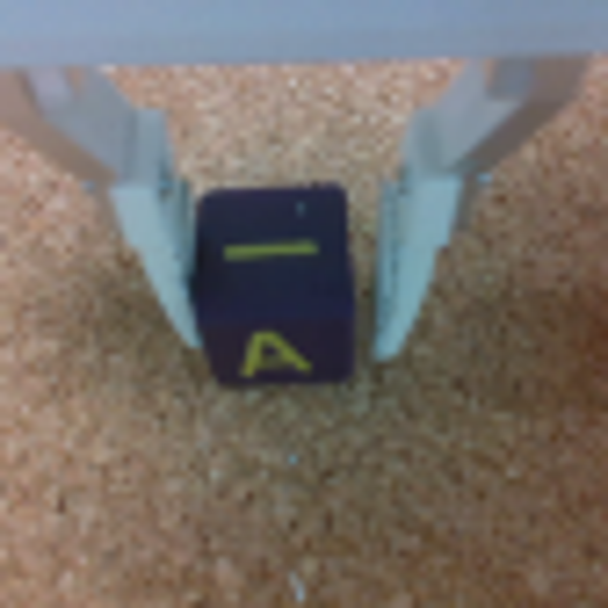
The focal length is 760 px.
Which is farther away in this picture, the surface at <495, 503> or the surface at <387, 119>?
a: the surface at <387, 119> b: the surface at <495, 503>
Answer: a
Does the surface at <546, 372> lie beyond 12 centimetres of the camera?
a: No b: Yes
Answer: b
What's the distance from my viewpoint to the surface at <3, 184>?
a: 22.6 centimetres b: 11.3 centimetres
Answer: a
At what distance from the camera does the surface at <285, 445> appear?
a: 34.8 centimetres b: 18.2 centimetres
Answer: b
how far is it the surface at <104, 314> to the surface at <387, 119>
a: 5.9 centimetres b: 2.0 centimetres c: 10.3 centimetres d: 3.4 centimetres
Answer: c
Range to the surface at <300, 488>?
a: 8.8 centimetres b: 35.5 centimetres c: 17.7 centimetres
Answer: c
